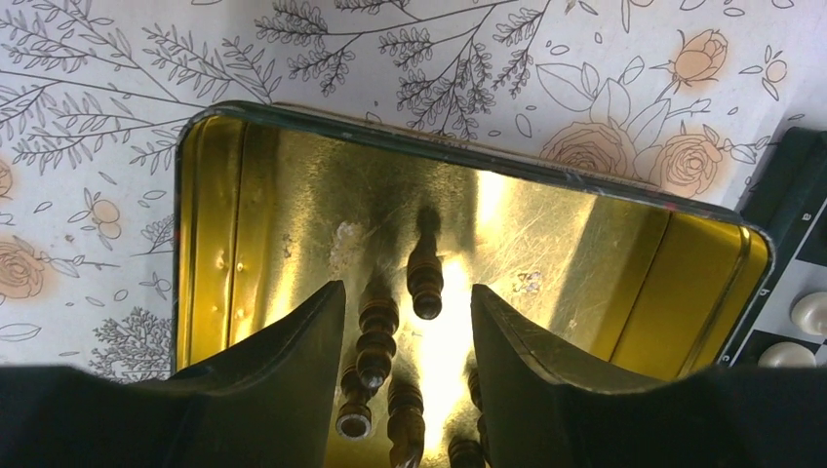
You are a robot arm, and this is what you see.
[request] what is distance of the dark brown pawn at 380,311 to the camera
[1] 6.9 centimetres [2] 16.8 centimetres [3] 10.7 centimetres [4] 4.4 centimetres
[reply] 2
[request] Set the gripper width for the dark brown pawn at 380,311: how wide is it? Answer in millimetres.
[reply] 14 millimetres.
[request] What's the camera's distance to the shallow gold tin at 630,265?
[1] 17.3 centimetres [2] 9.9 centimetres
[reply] 1
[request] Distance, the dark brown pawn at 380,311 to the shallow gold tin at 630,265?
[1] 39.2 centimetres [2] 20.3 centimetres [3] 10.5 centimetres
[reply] 3
